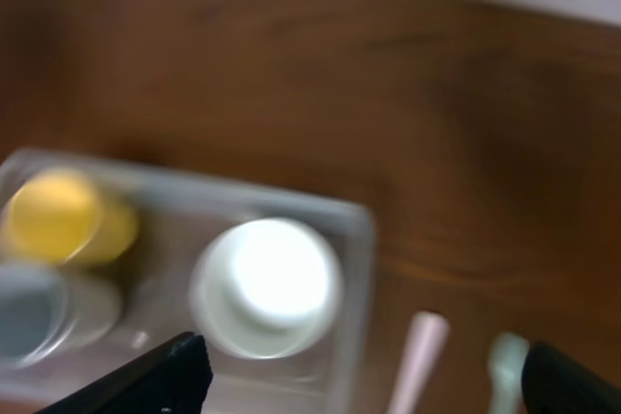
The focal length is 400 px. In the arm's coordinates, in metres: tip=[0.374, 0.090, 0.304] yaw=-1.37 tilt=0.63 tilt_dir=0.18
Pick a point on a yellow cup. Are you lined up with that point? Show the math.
Yellow cup: pixel (70, 224)
Where the gripper would land if lowered straight down: (357, 320)
Offset right in the image ≈ -0.249 m
Offset up in the image ≈ 0.082 m
Image right, in the arm's axes = (cos(yaw), sin(yaw)) = (cos(-1.37), sin(-1.37)) = (0.199, -0.980)
Image up, in the arm's axes = (-sin(yaw), cos(yaw)) = (0.980, 0.199)
Move = offset right × image right + offset up × image up = -0.249 × (0.199, -0.980) + 0.082 × (0.980, 0.199) = (0.031, 0.260) m
Goal = tip + move = (0.374, 0.090) + (0.031, 0.260) = (0.405, 0.350) m
Length of the move = √(0.031² + 0.260²) = 0.262 m
Lined up (within 0.02 m)? 0.262 ≥ 0.02, so no
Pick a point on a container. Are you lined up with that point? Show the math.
Container: pixel (277, 397)
Where the gripper would land if lowered straight down: (357, 320)
Offset right in the image ≈ -0.078 m
Offset up in the image ≈ -0.074 m
Image right, in the arm's axes = (cos(yaw), sin(yaw)) = (cos(-1.37), sin(-1.37)) = (0.199, -0.980)
Image up, in the arm's axes = (-sin(yaw), cos(yaw)) = (0.980, 0.199)
Move = offset right × image right + offset up × image up = -0.078 × (0.199, -0.980) + (-0.074) × (0.980, 0.199) = (-0.088, 0.062) m
Goal = tip + move = (0.374, 0.090) + (-0.088, 0.062) = (0.286, 0.152) m
Length of the move = √((-0.088)² + 0.062²) = 0.108 m
Lined up (within 0.02 m)? 0.108 ≥ 0.02, so no
